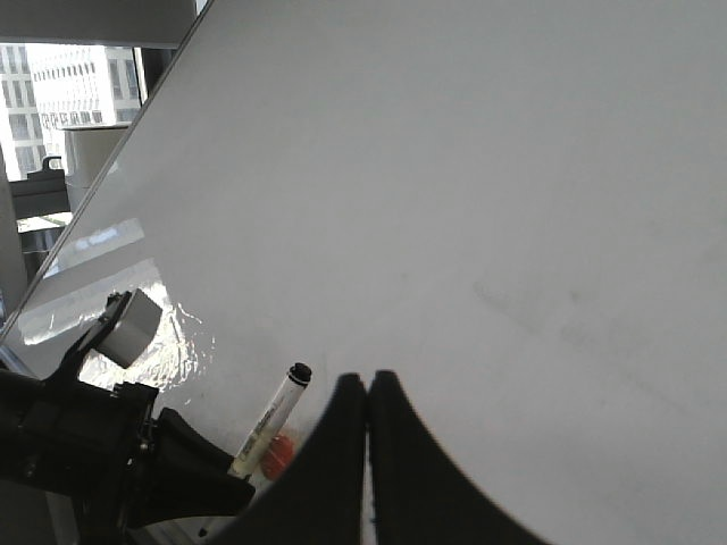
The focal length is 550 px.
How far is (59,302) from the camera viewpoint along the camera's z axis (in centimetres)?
75.1

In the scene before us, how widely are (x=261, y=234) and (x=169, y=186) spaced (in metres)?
0.217

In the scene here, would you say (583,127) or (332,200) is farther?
(332,200)

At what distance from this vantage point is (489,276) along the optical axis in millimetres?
366

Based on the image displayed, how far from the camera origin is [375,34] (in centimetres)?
53.8

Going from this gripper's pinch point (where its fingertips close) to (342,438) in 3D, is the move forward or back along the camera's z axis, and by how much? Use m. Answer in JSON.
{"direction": "back", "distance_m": 0.033}

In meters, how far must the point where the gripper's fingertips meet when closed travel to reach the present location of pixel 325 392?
0.303

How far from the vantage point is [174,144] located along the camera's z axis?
0.726 meters

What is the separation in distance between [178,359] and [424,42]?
1.218 ft

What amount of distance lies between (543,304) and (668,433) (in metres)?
0.095

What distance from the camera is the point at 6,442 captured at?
0.293 m

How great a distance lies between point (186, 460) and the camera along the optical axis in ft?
1.082

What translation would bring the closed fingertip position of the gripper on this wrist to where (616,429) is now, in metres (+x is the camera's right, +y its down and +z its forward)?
(0.125, 0.054, 0.167)

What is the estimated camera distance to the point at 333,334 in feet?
1.413

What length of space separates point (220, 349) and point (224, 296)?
55mm

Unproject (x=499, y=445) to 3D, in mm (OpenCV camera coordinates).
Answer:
(74, 105, 317)

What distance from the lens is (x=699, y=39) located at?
1.083 feet

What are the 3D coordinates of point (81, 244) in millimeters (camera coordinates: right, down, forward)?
(-401, -23, 784)

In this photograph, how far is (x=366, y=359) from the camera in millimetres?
402

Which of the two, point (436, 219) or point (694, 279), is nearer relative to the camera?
point (694, 279)

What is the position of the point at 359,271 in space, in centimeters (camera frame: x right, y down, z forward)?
(-0.7, 0.9, 44.1)

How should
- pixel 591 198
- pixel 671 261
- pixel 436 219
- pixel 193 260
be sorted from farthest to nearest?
pixel 193 260, pixel 436 219, pixel 591 198, pixel 671 261

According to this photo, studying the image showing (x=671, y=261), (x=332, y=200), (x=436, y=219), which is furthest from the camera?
(x=332, y=200)

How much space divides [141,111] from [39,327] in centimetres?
33.5

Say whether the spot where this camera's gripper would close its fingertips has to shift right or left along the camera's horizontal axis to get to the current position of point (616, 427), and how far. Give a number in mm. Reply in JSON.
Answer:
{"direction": "right", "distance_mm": 125}

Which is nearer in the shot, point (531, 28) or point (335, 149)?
point (531, 28)
